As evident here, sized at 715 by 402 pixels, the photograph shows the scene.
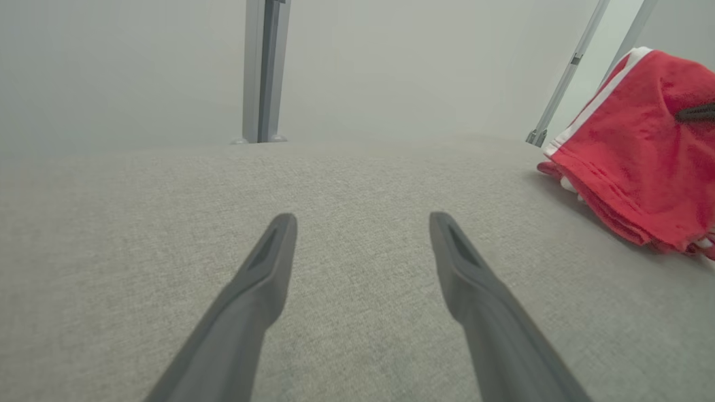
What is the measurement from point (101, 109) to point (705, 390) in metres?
0.64

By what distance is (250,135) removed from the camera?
23.24 inches

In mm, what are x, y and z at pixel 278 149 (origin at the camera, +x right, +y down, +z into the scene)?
(-72, -46, 305)

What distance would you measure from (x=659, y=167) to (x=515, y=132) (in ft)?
2.72

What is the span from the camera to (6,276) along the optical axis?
14.3 cm

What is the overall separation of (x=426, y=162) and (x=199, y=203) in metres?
0.22

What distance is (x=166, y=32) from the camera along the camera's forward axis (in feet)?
1.42

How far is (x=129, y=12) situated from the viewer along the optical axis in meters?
0.40

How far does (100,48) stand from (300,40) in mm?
278

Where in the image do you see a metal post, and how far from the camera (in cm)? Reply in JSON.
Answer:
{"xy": [266, 41], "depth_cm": 51.9}

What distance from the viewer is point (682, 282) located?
25.8 centimetres

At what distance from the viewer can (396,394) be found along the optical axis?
13.4 centimetres

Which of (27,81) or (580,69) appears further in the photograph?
(580,69)

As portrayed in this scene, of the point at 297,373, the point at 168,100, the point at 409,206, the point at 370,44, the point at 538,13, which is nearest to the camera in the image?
the point at 297,373

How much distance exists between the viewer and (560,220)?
0.958ft

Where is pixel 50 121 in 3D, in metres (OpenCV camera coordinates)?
(-0.389, -0.100, 0.416)

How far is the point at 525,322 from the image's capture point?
66 mm

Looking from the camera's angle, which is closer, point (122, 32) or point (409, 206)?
point (409, 206)
